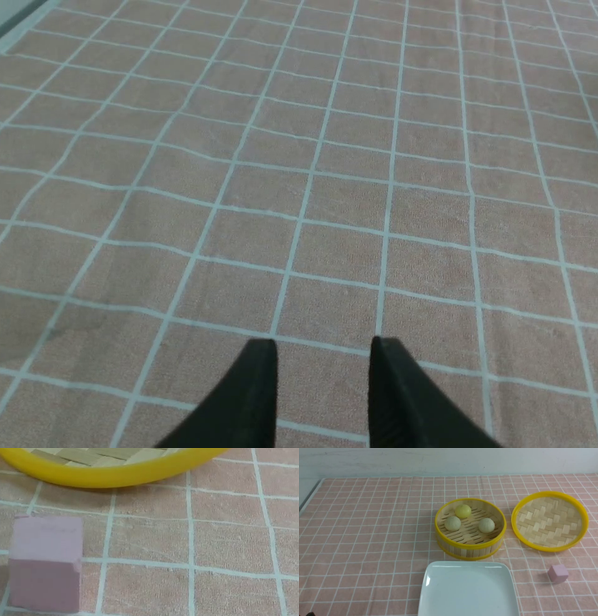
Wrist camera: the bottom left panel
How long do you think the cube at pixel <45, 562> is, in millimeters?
47mm.
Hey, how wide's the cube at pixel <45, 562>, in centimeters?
3.4cm.
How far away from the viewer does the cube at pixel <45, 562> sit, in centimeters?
26.3cm.
